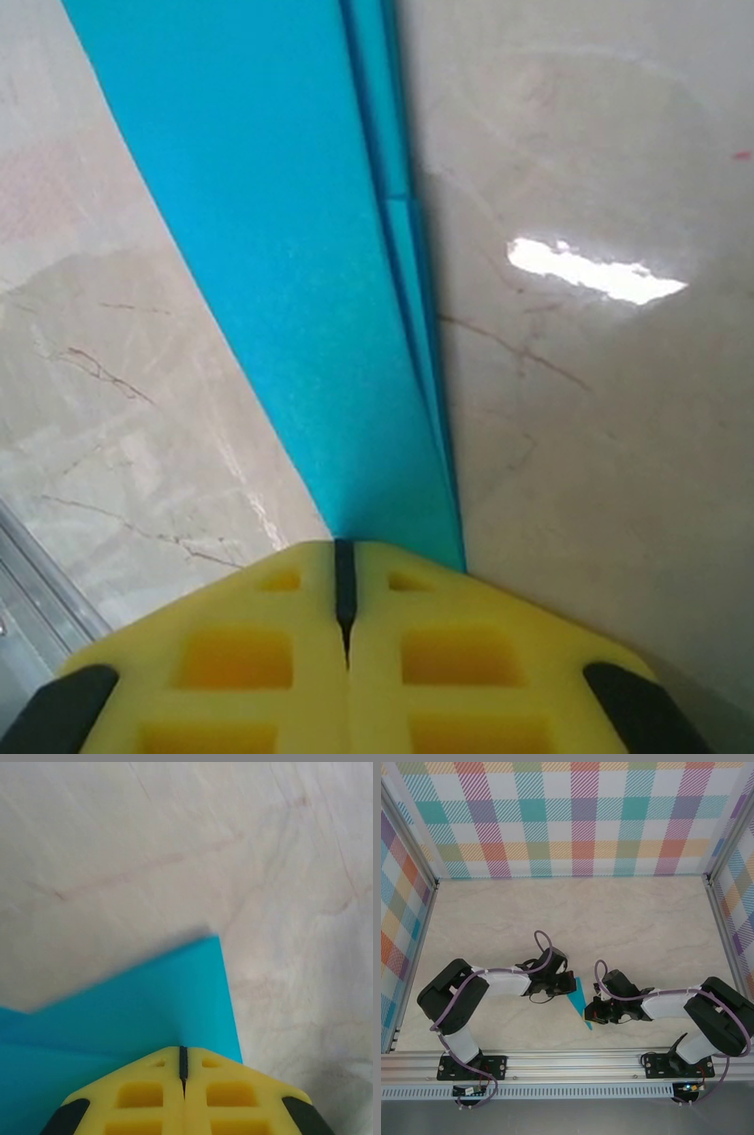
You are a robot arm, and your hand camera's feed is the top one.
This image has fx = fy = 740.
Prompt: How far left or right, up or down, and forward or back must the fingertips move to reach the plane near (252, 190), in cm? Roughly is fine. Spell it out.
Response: Left: one centimetre, up: five centimetres and forward: one centimetre

